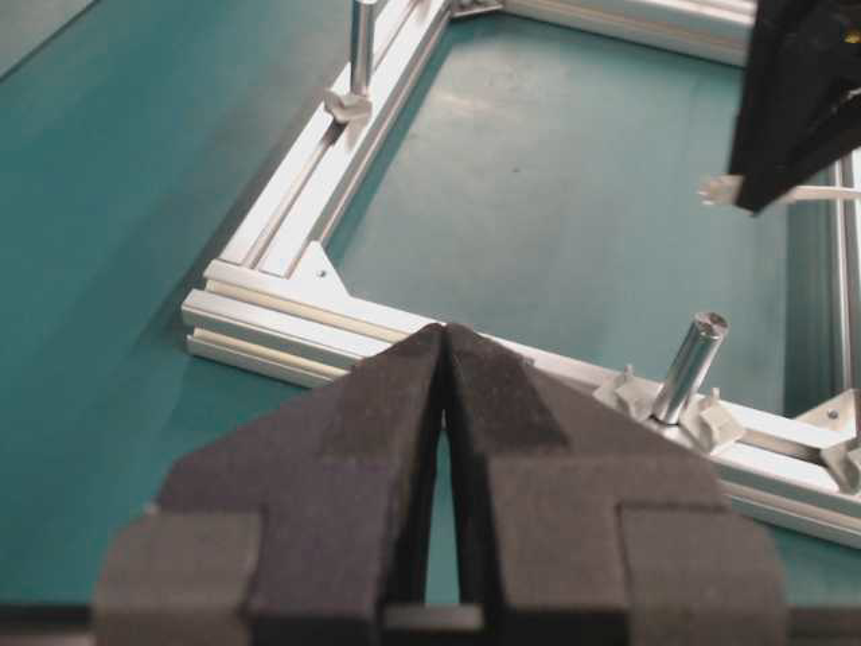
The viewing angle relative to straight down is 41 deg.
